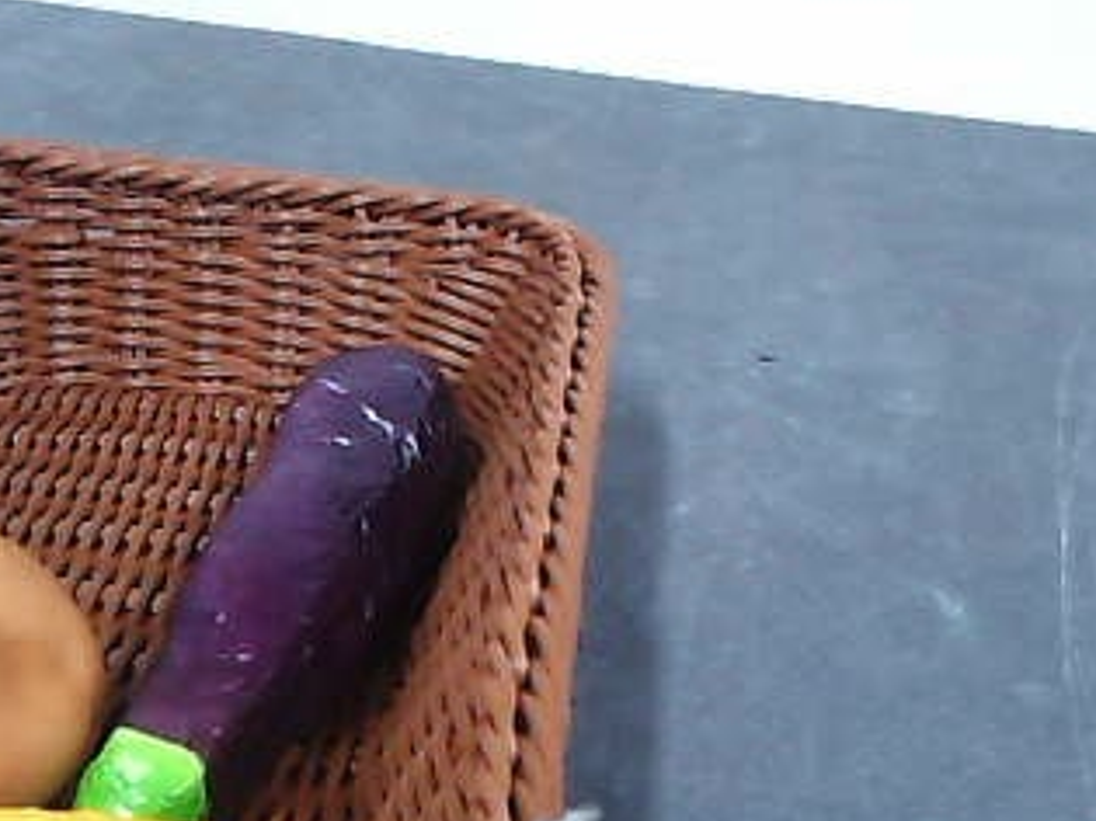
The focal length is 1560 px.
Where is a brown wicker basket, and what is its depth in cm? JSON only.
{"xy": [46, 339], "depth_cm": 40.6}
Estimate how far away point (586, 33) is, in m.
0.698
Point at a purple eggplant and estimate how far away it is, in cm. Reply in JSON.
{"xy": [318, 568], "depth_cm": 29.4}
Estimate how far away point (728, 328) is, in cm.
50.2
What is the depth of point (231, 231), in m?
0.397
